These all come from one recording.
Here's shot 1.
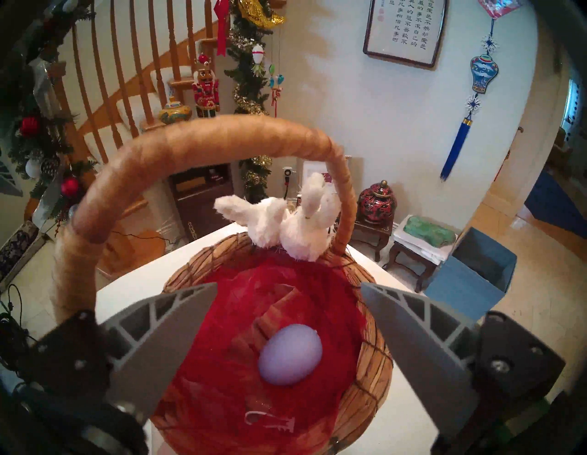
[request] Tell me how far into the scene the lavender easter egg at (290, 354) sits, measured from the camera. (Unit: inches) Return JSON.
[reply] {"result_in": 6.1}
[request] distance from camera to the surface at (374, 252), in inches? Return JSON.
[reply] {"result_in": 55.5}
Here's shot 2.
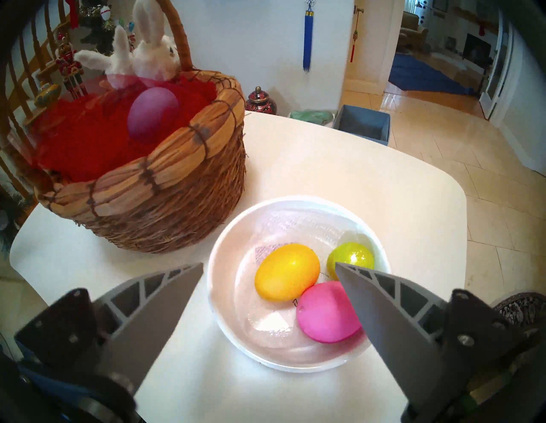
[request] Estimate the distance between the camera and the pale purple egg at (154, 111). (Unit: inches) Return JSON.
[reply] {"result_in": 6.3}
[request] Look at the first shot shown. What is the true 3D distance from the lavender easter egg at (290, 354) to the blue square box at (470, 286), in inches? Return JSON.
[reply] {"result_in": 48.3}
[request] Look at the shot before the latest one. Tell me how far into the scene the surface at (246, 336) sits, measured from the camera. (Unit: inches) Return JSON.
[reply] {"result_in": 7.6}
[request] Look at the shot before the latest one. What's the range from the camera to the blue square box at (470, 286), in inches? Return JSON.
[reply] {"result_in": 38.5}
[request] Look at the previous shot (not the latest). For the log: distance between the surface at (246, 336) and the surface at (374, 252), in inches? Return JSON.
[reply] {"result_in": 53.1}
